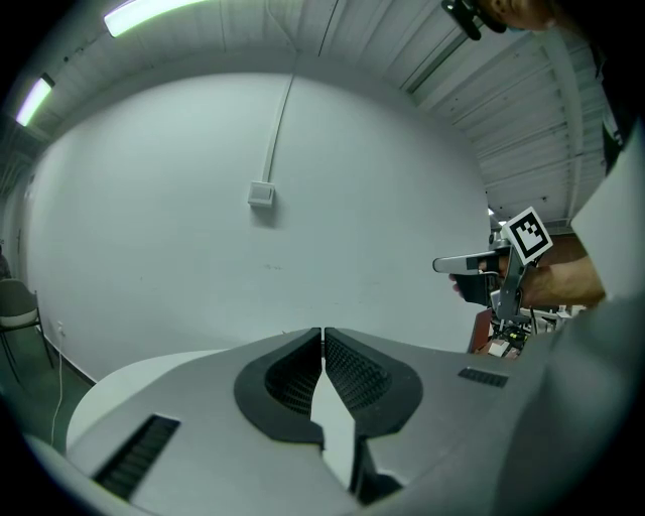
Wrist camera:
<question>Can you tell how far point (x=358, y=146) is from the camera? Roughly is fine.</question>
<answer>26 inches</answer>
<question>Between point (x=330, y=323) and point (x=247, y=250), which is at greater depth?</question>
<answer>point (x=330, y=323)</answer>
<question>the camera and point (x=418, y=296) less than 50 inches apart? (yes/no)</question>
<answer>yes</answer>
<question>Would you say point (x=336, y=203) sits under 10 inches away from the camera? (yes/no)</question>
<answer>no</answer>
